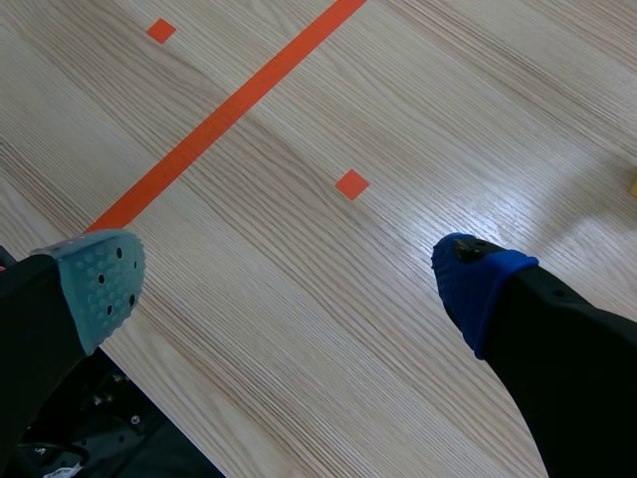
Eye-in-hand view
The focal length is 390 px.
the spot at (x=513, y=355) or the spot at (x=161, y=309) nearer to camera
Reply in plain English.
Going with the spot at (x=513, y=355).
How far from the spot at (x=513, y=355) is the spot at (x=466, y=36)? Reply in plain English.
Roughly 34.8 centimetres.
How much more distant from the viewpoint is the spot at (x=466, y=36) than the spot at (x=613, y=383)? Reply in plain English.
28.9 centimetres behind.
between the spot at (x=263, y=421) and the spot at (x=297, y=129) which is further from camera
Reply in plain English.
The spot at (x=297, y=129) is deeper.
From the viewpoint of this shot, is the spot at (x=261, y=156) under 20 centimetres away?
No.
